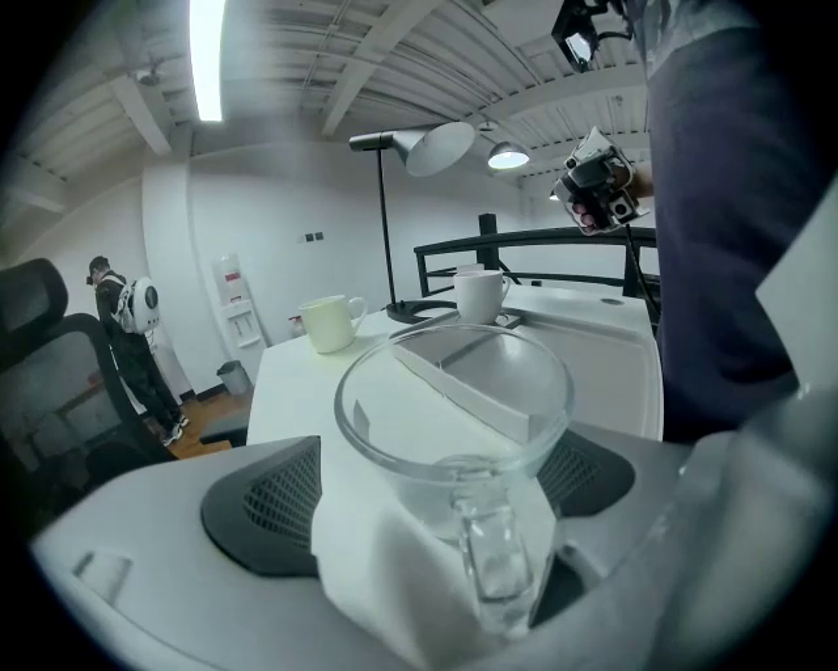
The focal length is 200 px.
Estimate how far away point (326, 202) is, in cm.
202.8
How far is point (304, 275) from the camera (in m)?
2.086
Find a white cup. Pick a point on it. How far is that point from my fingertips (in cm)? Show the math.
Where the fingertips would meet: at (438, 422), depth ≈ 11.0 cm
White cup: at (327, 320), depth ≈ 31.0 cm
Ahead = object depth - fingertip depth = 31.0 - 11.0 = 20.0 cm
Right of the fingertips ≈ -16.8 cm
Down from the fingertips ≈ -7.1 cm
Total distance = √(ahead² + right² + down²) = √(20.0² + (-16.8)² + (-7.1)²) = 27.1 cm
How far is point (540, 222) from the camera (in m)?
4.234
